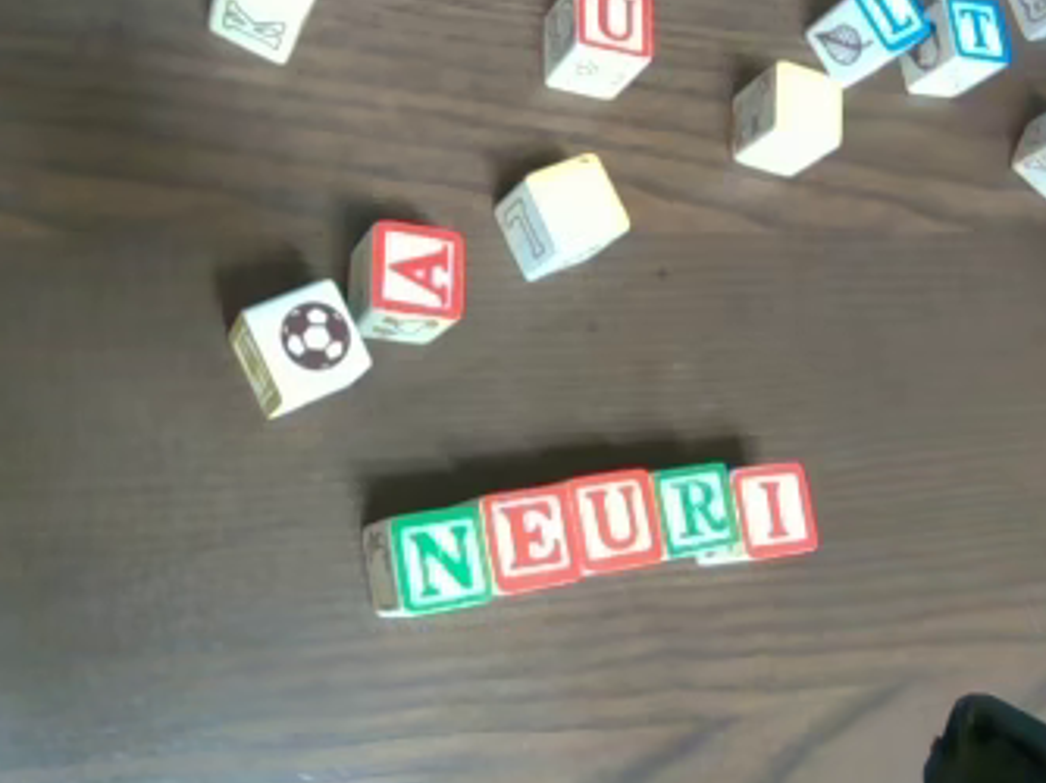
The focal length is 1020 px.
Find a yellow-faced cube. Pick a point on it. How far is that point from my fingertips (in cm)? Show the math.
Where the fingertips would meet: pixel (420, 757), depth ≈ 9.5 cm
Yellow-faced cube: pixel (787, 101), depth ≈ 38.5 cm
Ahead = object depth − fingertip depth = 38.5 − 9.5 = 29.0 cm
Right of the fingertips ≈ 13.6 cm
Down from the fingertips ≈ -14.6 cm
Straight-line distance = √(ahead² + right² + down²) = √(29.0² + 13.6² + (-14.6)²) = 35.2 cm
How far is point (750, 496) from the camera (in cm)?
34.2
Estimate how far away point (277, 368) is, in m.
0.297
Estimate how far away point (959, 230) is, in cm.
44.2
